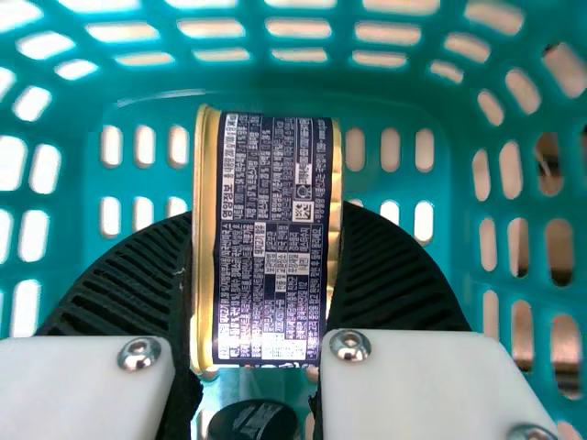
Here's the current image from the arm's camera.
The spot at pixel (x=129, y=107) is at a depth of 180 millimeters.
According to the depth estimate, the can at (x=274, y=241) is 115 millimeters from the camera.
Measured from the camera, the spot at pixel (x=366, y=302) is 87 millimeters away.
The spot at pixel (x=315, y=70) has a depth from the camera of 170 millimeters.
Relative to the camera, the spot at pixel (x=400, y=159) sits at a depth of 184 millimeters.
